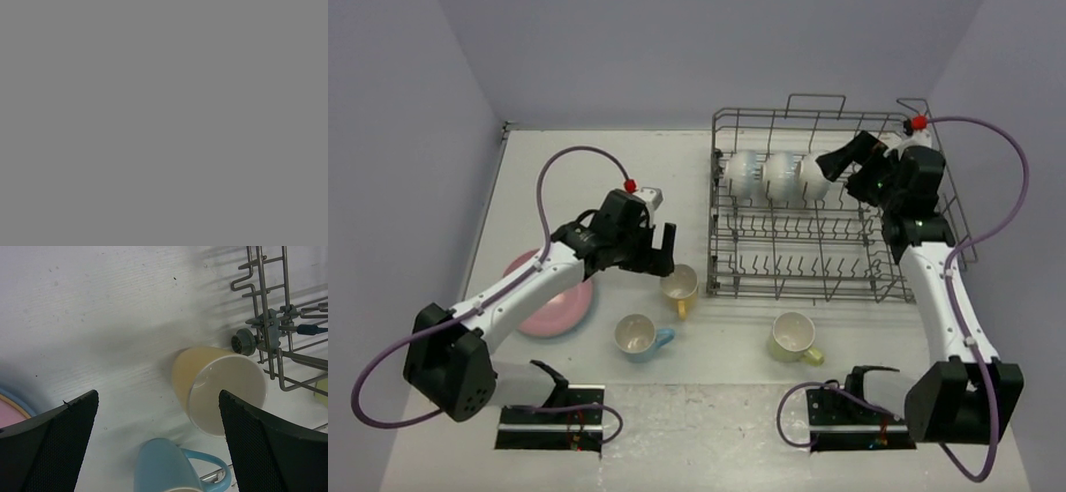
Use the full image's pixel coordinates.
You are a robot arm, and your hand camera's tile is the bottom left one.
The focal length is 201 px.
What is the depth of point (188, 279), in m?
0.241
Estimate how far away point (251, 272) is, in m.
0.245
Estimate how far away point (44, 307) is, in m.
0.217
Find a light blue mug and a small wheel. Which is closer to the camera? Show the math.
Light blue mug: pixel (169, 471), depth ~ 22.1 cm
Small wheel: pixel (242, 343), depth ~ 24.3 cm
Compare the depths: 22.1 < 24.3
Closer: light blue mug
